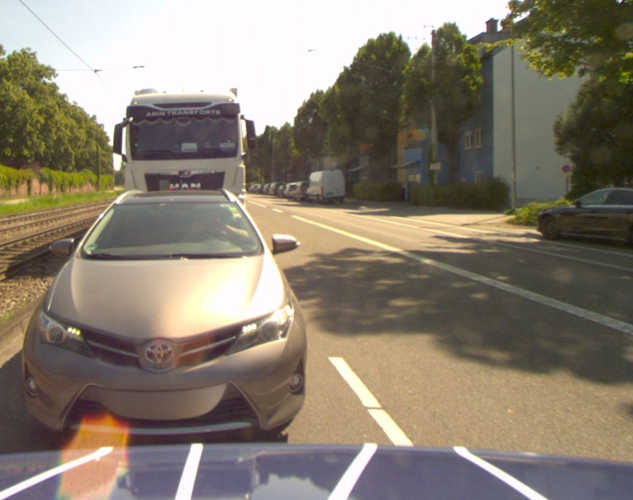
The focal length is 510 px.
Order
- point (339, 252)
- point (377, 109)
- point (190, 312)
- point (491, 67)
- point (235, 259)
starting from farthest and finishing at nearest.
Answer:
point (377, 109), point (491, 67), point (339, 252), point (235, 259), point (190, 312)

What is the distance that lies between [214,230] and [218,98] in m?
6.36

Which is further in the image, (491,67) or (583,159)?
(491,67)

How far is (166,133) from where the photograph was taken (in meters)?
11.4

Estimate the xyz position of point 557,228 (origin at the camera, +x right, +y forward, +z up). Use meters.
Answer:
(6.20, 15.82, 0.69)

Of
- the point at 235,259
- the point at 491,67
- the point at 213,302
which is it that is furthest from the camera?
the point at 491,67

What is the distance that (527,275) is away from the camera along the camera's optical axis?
981cm

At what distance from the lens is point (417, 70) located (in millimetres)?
33774

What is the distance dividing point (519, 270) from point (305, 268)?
373 centimetres

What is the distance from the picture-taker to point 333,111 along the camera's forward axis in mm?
52014

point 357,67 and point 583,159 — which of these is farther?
point 357,67

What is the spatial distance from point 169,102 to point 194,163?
4.59 feet

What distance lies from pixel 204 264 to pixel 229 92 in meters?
8.79

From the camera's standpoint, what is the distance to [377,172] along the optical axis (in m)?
48.5

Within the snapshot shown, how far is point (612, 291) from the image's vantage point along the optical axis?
878 centimetres

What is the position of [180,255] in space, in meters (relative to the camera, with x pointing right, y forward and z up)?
(-1.54, 5.57, -0.08)

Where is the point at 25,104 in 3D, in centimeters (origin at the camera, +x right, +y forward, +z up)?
(-2725, 4236, 1348)

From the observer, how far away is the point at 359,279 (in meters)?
8.95

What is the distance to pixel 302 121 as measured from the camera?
6188cm

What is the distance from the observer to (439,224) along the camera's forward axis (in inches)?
876

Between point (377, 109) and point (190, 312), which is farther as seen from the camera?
point (377, 109)

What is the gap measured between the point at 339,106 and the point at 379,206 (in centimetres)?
2008

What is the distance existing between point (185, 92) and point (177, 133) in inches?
38.5
